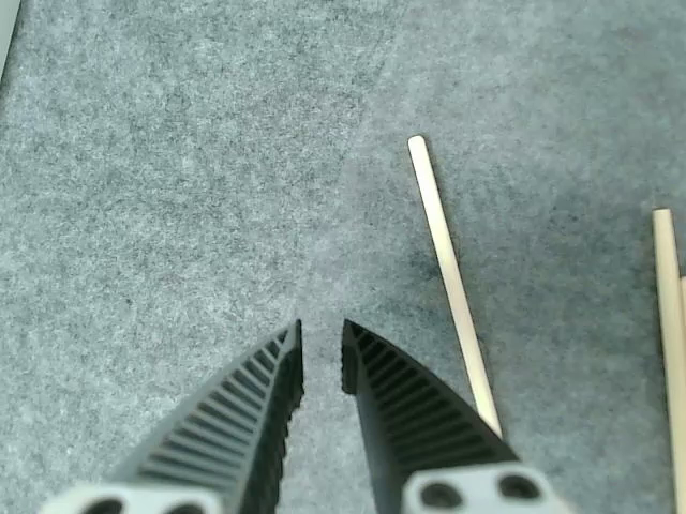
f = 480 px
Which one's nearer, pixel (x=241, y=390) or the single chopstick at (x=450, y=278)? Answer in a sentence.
Pixel (x=241, y=390) is nearer the lens.
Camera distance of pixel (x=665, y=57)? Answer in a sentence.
That's 15.8 centimetres.
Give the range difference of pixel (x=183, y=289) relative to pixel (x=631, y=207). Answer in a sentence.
It's 2.7 centimetres deeper.
